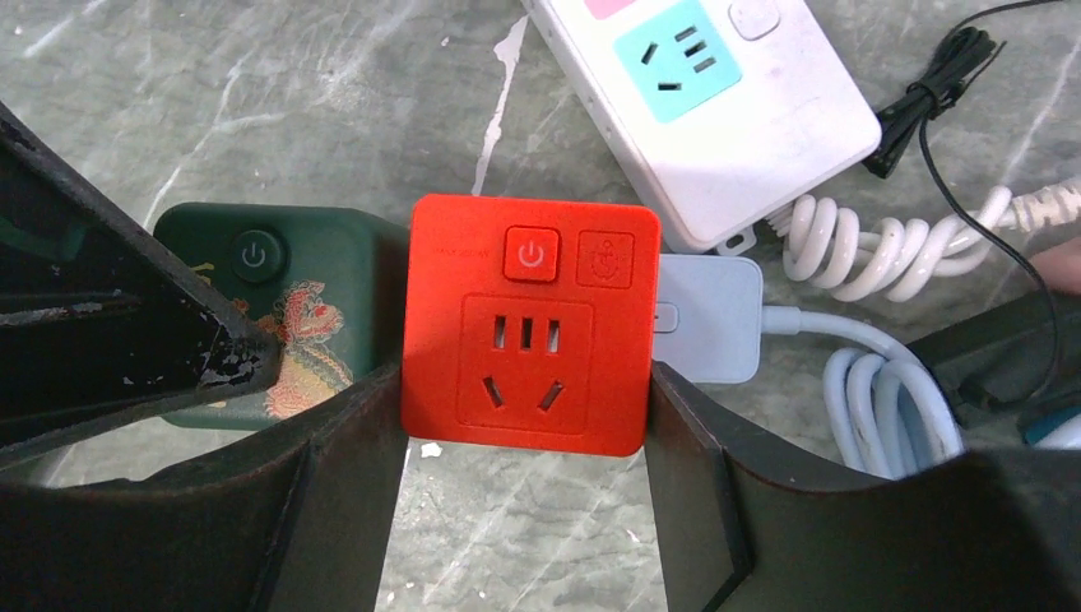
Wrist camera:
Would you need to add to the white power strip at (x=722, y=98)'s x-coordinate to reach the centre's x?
no
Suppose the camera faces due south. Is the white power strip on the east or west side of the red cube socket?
west
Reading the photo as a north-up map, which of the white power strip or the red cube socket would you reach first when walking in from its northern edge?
the white power strip
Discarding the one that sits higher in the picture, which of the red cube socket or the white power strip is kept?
the red cube socket
